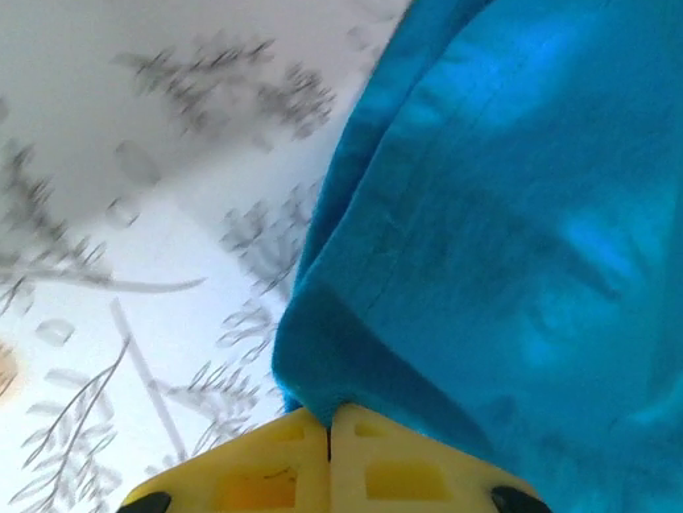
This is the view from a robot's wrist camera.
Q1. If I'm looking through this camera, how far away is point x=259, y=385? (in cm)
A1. Roughly 14.7 centimeters.

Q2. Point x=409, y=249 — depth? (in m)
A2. 0.163 meters, roughly.

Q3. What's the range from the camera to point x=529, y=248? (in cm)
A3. 19.5 centimeters or so.

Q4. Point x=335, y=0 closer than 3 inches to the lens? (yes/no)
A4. No

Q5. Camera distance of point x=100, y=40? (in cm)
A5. Estimated at 10.2 centimeters.

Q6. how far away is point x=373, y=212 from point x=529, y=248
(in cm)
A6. Estimated: 7.5 centimeters.

